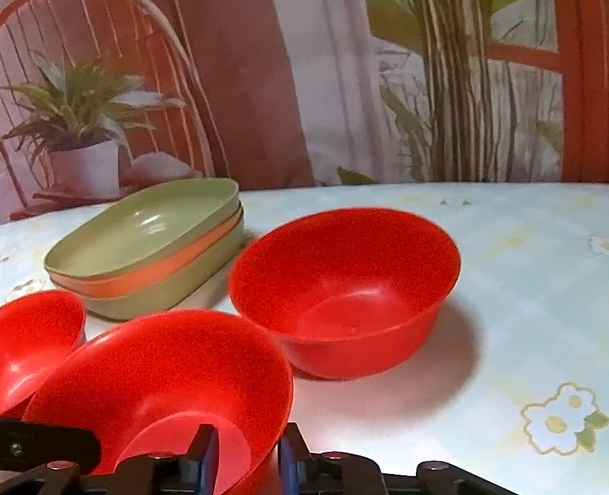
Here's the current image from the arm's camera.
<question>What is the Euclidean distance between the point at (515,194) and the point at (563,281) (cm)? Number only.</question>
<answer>13.7</answer>
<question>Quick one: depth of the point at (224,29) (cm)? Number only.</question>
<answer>47.3</answer>
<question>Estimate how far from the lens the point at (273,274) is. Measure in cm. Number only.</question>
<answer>26.9</answer>
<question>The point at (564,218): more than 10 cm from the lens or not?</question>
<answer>Yes.</answer>
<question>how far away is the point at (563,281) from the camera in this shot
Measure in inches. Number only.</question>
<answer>10.6</answer>
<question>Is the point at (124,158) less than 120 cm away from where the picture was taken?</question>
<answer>Yes.</answer>
